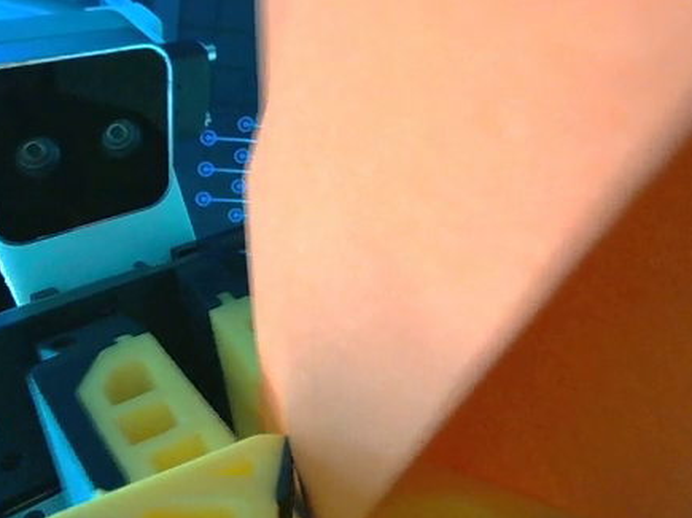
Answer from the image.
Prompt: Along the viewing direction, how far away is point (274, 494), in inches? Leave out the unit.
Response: 2.8

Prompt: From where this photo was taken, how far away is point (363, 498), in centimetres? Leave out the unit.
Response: 6.9

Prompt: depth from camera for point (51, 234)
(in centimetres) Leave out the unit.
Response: 14.4

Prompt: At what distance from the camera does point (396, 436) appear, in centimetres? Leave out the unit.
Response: 6.9

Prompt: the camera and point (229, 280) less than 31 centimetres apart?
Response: yep

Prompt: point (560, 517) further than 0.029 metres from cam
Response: yep

